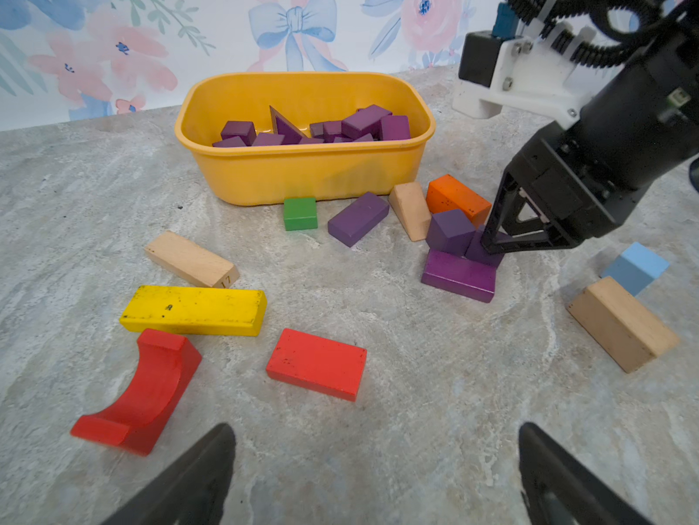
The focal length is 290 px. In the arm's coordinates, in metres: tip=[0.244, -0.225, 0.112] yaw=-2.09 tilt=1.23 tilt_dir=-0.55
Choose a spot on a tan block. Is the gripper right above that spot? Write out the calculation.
Tan block: pixel (622, 325)
Spot straight below the gripper: (365, 489)
Gap right in the image: about 0.190 m
Gap up in the image: about 0.091 m
Image right, in the arm's axes = (cos(yaw), sin(yaw)) = (cos(-2.09), sin(-2.09)) = (-0.496, -0.868)
Image up, in the arm's axes = (-sin(yaw), cos(yaw)) = (0.868, -0.496)
Move = gap right * image right + gap up * image up = 0.190 * (-0.496, -0.868) + 0.091 * (0.868, -0.496) = (-0.015, -0.210) m
Target = tip + move = (0.244, -0.225) + (-0.015, -0.210) = (0.229, -0.435) m
Length of the move = sqrt((-0.015)^2 + (-0.210)^2) = 0.211 m
Lined up (within 0.02 m)? 0.211 >= 0.02, so no
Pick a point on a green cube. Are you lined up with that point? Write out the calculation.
Green cube: pixel (300, 213)
Spot straight below the gripper: (365, 489)
Gap right in the image: about -0.070 m
Gap up in the image: about 0.205 m
Image right, in the arm's axes = (cos(yaw), sin(yaw)) = (cos(-2.09), sin(-2.09)) = (-0.496, -0.868)
Image up, in the arm's axes = (-sin(yaw), cos(yaw)) = (0.868, -0.496)
Move = gap right * image right + gap up * image up = -0.070 * (-0.496, -0.868) + 0.205 * (0.868, -0.496) = (0.213, -0.041) m
Target = tip + move = (0.244, -0.225) + (0.213, -0.041) = (0.457, -0.266) m
Length of the move = sqrt(0.213^2 + (-0.041)^2) = 0.217 m
Lined up (within 0.02 m)? 0.217 >= 0.02, so no
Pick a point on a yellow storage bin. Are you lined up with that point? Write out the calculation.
Yellow storage bin: pixel (305, 173)
Spot straight below the gripper: (365, 489)
Gap right in the image: about -0.065 m
Gap up in the image: about 0.225 m
Image right, in the arm's axes = (cos(yaw), sin(yaw)) = (cos(-2.09), sin(-2.09)) = (-0.496, -0.868)
Image up, in the arm's axes = (-sin(yaw), cos(yaw)) = (0.868, -0.496)
Move = gap right * image right + gap up * image up = -0.065 * (-0.496, -0.868) + 0.225 * (0.868, -0.496) = (0.228, -0.055) m
Target = tip + move = (0.244, -0.225) + (0.228, -0.055) = (0.472, -0.280) m
Length of the move = sqrt(0.228^2 + (-0.055)^2) = 0.235 m
Lined up (within 0.02 m)? 0.235 >= 0.02, so no
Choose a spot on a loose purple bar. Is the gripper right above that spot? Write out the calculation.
Loose purple bar: pixel (358, 219)
Spot straight below the gripper: (365, 489)
Gap right in the image: about -0.013 m
Gap up in the image: about 0.201 m
Image right, in the arm's axes = (cos(yaw), sin(yaw)) = (cos(-2.09), sin(-2.09)) = (-0.496, -0.868)
Image up, in the arm's axes = (-sin(yaw), cos(yaw)) = (0.868, -0.496)
Move = gap right * image right + gap up * image up = -0.013 * (-0.496, -0.868) + 0.201 * (0.868, -0.496) = (0.181, -0.088) m
Target = tip + move = (0.244, -0.225) + (0.181, -0.088) = (0.425, -0.313) m
Length of the move = sqrt(0.181^2 + (-0.088)^2) = 0.201 m
Lined up (within 0.02 m)? 0.201 >= 0.02, so no
